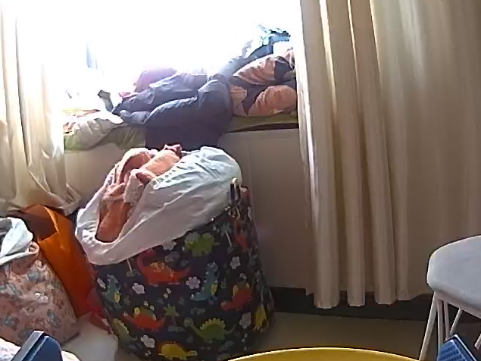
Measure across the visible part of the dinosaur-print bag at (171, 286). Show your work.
True span: about 50.1 cm
Opposite edges: (103, 307), (259, 261)
Span in the image = sqrt((259 - 103)^2 + (307 - 261)^2) = 163 px
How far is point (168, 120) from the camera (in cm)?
158.2
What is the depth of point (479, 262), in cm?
76.4
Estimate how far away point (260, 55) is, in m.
1.600
